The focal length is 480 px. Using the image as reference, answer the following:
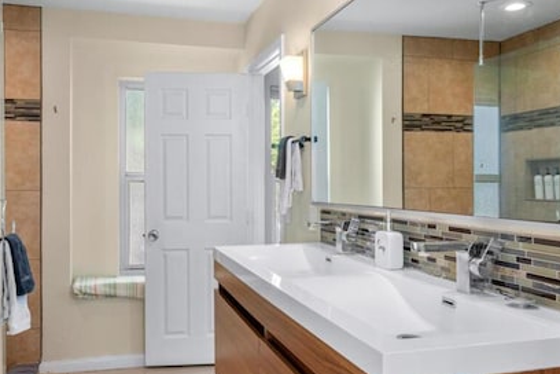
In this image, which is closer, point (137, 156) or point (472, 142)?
point (472, 142)

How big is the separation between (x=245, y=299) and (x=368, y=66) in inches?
41.8

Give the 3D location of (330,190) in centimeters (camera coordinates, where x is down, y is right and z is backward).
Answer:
(2, 24, -239)

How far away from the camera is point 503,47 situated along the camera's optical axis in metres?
1.38

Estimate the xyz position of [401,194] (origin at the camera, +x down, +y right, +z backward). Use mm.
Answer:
(27, 440, -1819)

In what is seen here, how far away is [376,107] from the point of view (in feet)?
6.49

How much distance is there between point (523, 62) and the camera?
131 cm

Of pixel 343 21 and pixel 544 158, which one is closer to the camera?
pixel 544 158

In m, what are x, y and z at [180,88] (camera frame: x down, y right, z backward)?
(-0.71, -0.72, -3.42)

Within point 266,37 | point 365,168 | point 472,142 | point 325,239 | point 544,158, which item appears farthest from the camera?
point 266,37

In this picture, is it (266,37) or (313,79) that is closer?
(313,79)

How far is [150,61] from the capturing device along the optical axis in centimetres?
367

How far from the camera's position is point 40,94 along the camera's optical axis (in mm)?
3222

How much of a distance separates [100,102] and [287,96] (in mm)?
1532

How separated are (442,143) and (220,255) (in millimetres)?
1073

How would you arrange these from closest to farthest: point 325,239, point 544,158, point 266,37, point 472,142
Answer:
point 544,158
point 472,142
point 325,239
point 266,37

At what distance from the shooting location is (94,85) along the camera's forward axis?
138 inches

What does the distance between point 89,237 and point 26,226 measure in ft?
1.52

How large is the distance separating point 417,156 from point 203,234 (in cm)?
207

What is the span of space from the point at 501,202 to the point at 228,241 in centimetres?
238

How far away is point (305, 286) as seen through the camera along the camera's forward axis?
62.6 inches

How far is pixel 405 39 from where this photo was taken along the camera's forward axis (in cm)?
180

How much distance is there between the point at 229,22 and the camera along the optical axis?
12.2ft
